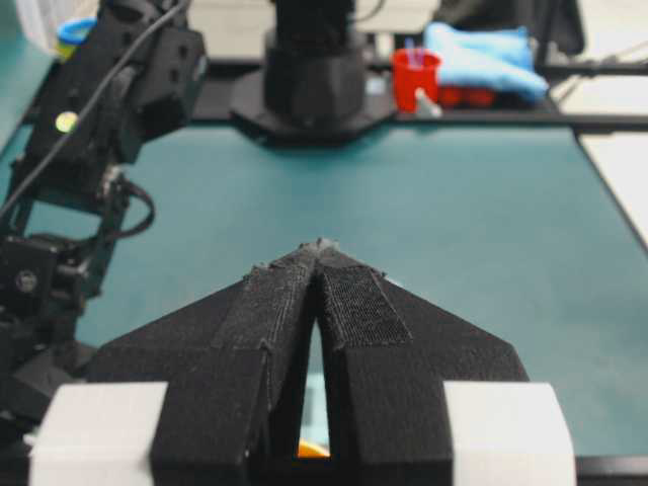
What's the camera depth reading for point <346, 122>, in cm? 69.9 cm
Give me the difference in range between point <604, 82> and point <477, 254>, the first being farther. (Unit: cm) 36.1 cm
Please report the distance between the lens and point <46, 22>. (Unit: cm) 83.6 cm
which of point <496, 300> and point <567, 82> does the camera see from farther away Point <567, 82>
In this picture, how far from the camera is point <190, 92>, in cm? 34.6 cm
